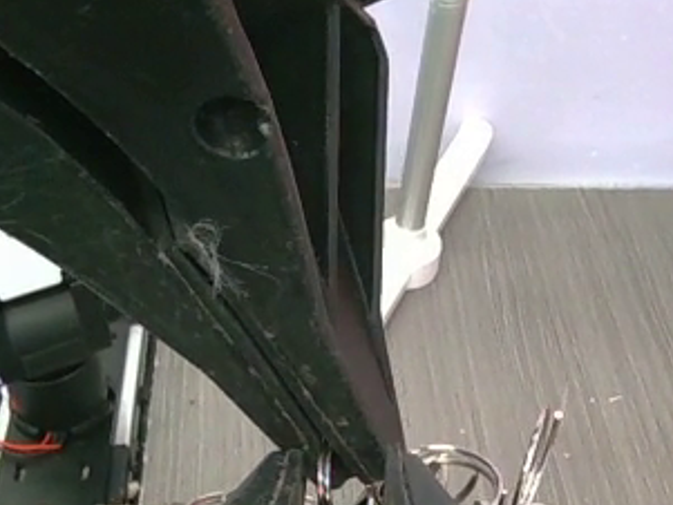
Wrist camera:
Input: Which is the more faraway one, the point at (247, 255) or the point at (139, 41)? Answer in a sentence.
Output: From the camera's viewpoint, the farther of the point at (247, 255) and the point at (139, 41) is the point at (247, 255).
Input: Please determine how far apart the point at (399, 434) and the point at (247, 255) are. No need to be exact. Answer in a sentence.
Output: Between the point at (399, 434) and the point at (247, 255), the distance is 6 cm.
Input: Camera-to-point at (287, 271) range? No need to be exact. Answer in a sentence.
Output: The distance between the lens and the point at (287, 271) is 12 cm.
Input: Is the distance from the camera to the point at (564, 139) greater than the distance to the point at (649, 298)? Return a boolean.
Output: true
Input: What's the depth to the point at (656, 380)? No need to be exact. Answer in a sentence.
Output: The camera is separated from the point at (656, 380) by 64 cm.
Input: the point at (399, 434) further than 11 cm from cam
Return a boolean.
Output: true
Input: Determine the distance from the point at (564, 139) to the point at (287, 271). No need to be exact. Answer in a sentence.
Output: The segment joining the point at (564, 139) and the point at (287, 271) has a length of 75 cm.
